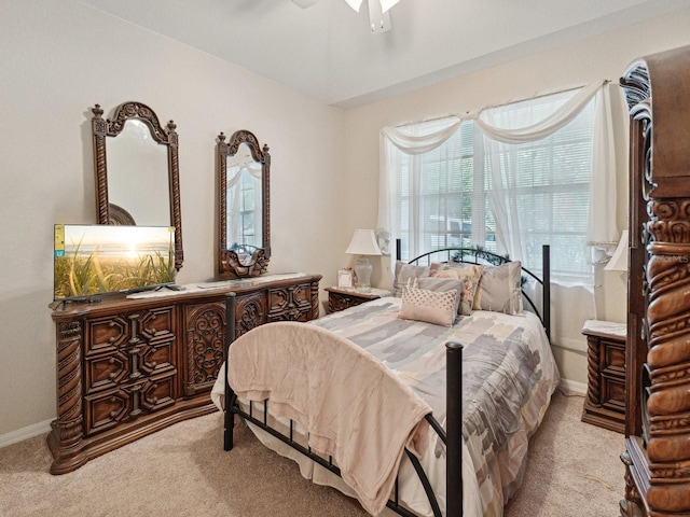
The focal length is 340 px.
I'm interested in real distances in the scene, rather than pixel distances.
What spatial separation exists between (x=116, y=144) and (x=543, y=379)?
3.43m

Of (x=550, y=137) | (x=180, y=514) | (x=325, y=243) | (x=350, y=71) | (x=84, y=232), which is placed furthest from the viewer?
(x=325, y=243)

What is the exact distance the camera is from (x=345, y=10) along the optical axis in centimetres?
265

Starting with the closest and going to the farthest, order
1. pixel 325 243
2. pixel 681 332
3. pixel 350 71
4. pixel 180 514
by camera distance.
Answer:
pixel 681 332, pixel 180 514, pixel 350 71, pixel 325 243

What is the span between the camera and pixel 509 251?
3.11 metres

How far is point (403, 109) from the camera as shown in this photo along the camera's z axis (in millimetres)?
3805

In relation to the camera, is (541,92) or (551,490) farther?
(541,92)

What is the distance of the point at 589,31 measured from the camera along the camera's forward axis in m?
2.63

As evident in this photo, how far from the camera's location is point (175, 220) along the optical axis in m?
2.82

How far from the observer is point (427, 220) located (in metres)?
3.64

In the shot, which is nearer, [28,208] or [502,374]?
[502,374]

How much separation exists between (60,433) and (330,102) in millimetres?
3874

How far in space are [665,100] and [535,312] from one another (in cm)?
277

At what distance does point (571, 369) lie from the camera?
2.88m

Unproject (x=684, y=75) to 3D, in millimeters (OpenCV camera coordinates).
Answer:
(544, -293, 549)

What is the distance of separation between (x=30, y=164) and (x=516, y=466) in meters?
3.26

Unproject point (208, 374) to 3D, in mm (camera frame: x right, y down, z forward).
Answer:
(-1056, 898, 2648)

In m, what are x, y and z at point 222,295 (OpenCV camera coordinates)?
(-0.96, 0.29, 2.67)

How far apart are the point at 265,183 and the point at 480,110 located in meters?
2.19

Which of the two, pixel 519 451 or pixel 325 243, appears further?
pixel 325 243

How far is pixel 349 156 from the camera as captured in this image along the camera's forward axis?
4340 millimetres

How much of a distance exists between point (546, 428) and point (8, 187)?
12.4ft

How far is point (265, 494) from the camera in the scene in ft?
5.66
